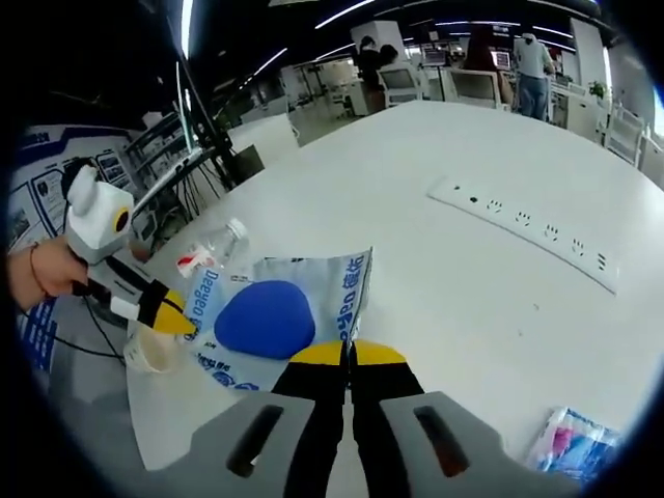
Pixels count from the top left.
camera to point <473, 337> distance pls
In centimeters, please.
~13.6 cm
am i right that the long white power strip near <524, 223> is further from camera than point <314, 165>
nope
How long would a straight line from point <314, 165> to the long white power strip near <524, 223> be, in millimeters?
~408 mm
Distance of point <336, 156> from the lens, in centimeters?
~46.0 cm
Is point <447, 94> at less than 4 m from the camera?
yep
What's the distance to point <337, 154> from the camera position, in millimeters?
~470 mm
